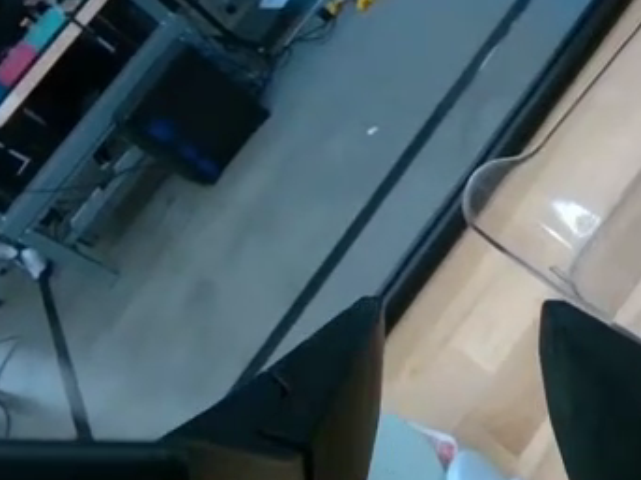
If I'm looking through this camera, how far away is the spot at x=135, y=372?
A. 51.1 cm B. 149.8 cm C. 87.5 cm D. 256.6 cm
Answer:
D.
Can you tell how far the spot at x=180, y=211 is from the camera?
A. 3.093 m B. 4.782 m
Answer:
A.
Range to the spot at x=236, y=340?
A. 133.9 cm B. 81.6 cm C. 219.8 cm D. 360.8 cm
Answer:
C.
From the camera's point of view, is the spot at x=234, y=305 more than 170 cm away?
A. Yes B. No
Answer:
A.
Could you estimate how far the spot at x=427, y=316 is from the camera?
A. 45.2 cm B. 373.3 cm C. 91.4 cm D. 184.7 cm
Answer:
A.
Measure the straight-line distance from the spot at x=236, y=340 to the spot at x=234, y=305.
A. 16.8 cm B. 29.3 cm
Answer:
A.
